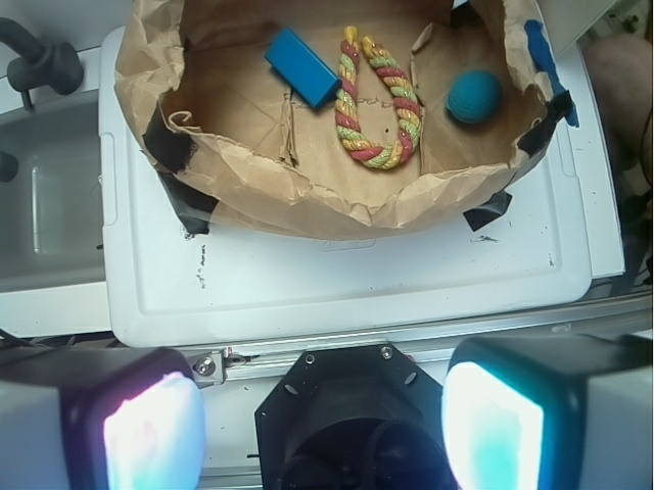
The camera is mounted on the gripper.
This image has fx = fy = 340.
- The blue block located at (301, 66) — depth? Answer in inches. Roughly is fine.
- 10 inches
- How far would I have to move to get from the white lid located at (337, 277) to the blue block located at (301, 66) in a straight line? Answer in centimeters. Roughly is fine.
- 17 centimeters
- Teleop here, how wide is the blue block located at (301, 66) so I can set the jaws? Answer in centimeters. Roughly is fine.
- 3 centimeters
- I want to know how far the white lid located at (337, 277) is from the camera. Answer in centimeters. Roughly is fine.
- 27 centimeters
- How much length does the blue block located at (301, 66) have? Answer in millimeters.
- 65 millimeters
